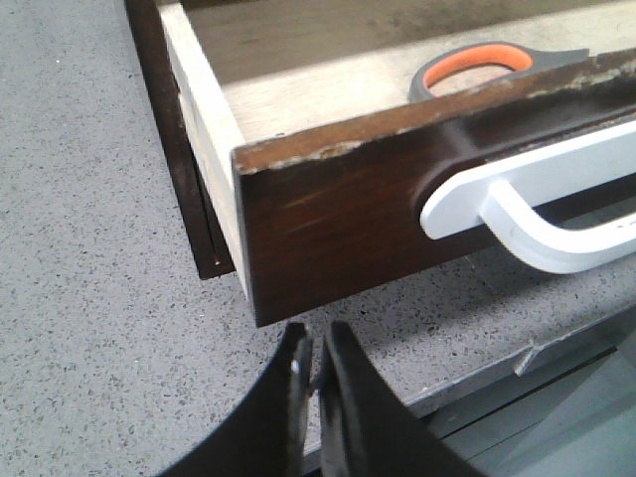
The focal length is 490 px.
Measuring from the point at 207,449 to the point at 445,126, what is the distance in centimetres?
9.6

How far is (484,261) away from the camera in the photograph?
1.091 ft

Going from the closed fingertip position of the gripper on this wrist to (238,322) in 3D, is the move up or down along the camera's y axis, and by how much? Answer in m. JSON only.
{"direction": "down", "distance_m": 0.030}

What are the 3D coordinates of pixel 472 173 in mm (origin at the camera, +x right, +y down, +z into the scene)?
(46, -13, 146)

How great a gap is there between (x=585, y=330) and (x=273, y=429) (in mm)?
293

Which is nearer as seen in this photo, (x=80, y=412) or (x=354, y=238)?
(x=354, y=238)

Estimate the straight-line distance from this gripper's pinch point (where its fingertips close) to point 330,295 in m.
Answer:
0.054

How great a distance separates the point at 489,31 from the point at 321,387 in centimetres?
27.9

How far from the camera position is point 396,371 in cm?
28.2

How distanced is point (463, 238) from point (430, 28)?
182 millimetres

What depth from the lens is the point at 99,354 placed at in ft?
0.932

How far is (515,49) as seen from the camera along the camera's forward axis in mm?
270

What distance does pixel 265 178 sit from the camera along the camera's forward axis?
11.6cm

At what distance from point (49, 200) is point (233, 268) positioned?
0.154 meters

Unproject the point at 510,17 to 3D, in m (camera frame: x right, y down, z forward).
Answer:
(0.125, -0.131, 0.322)

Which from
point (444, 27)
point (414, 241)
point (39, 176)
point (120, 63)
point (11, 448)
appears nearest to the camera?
point (414, 241)

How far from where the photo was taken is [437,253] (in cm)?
17.9

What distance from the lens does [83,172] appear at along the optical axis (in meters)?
0.381

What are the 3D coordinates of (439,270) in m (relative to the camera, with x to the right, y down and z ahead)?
(0.081, 0.035, 0.327)

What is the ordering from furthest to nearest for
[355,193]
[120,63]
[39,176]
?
[120,63]
[39,176]
[355,193]

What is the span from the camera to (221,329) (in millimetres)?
297

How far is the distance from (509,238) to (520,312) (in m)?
0.178

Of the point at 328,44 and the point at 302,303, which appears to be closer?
the point at 302,303

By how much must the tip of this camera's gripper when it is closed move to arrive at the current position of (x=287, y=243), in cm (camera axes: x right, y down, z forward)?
(-0.8, -2.6, 2.2)

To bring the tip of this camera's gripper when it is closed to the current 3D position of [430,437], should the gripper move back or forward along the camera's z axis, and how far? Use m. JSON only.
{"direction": "back", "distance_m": 0.045}

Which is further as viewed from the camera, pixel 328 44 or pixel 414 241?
pixel 328 44

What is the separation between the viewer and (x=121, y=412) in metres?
0.263
